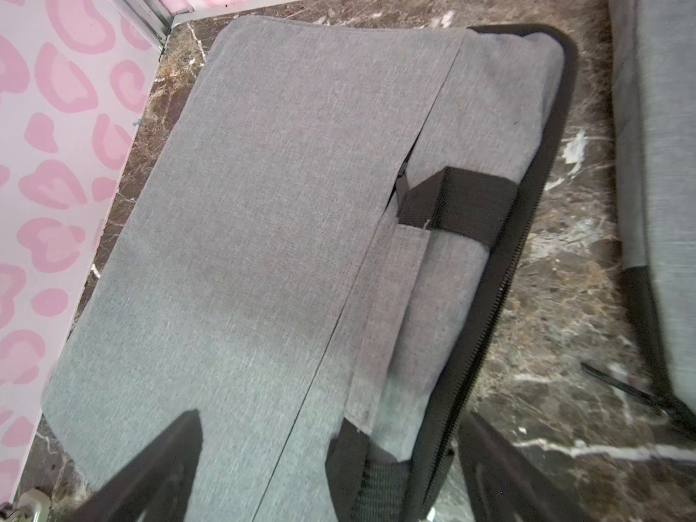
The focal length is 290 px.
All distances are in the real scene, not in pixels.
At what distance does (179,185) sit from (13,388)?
32.5 centimetres

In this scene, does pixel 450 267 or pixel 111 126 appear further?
pixel 111 126

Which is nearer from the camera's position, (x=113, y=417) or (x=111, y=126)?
(x=113, y=417)

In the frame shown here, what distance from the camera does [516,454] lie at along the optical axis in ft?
0.253

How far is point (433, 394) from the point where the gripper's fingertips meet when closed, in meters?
0.082

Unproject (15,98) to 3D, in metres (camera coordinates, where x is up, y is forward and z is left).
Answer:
(0.161, 0.283, 0.351)

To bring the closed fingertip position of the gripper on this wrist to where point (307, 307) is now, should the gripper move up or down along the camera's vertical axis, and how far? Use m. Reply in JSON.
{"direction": "up", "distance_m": 0.022}

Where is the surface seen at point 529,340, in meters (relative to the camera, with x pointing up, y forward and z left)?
(-0.045, 0.184, -0.108)

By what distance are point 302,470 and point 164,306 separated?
149 millimetres

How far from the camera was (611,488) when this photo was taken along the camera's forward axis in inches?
6.31

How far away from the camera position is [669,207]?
0.162 metres

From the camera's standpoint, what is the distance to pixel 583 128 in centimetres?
20.2

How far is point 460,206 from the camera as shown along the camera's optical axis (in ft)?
0.570

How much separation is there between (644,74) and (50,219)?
21.46 inches

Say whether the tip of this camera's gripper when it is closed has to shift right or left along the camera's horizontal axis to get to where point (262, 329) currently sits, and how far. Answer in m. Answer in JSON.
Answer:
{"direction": "left", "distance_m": 0.050}

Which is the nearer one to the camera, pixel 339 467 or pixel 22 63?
pixel 339 467

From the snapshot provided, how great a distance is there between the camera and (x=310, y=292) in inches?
7.38

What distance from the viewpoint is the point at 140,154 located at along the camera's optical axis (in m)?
0.317

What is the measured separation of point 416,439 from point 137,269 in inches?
9.59

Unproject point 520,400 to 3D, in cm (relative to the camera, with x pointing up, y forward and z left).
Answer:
(-7.6, 17.9, -10.0)

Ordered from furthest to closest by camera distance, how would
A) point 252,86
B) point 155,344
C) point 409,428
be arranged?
point 252,86 > point 155,344 > point 409,428

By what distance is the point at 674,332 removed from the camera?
0.489 feet

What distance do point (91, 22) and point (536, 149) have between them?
49.5 cm

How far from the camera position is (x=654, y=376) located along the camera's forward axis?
0.159m

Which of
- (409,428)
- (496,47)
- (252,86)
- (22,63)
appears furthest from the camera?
(22,63)

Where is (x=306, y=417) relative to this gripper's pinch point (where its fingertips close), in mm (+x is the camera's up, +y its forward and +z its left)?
(-38, 80, 19)

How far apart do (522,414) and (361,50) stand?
0.252 meters
